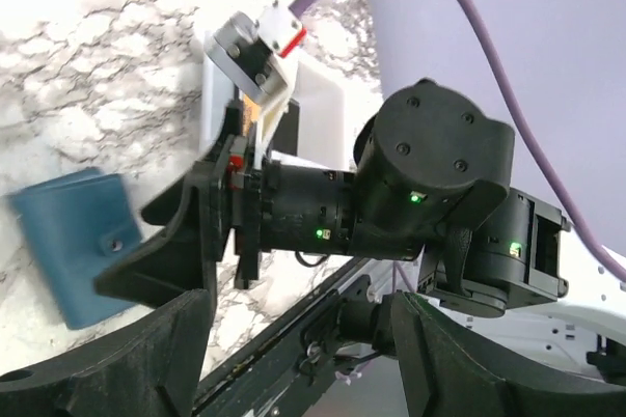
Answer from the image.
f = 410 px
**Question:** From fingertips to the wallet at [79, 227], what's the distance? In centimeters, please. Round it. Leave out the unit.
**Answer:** 22

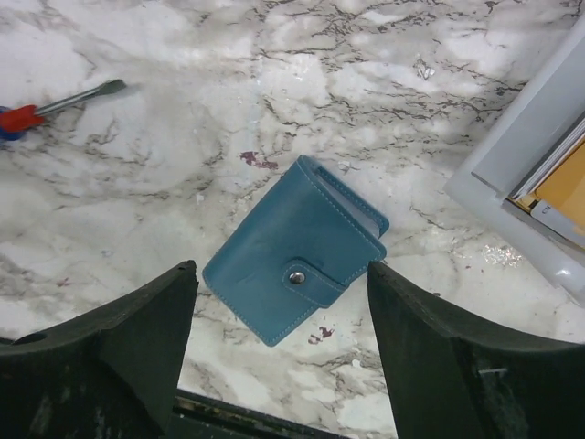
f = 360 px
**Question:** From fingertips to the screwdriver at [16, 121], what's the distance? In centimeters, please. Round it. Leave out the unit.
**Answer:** 22

